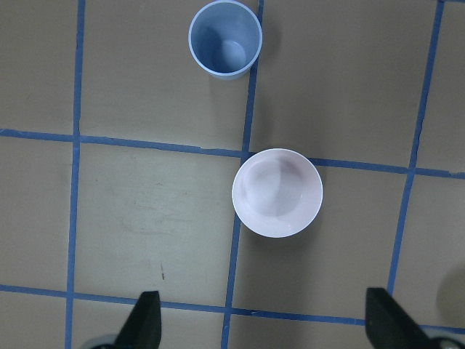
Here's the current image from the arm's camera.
The axial distance from the jaws to the cup at pixel [225, 30] is 0.304 m.
To point right at the cup at pixel [225, 30], I need to shift 0.024 m left and 0.216 m up.
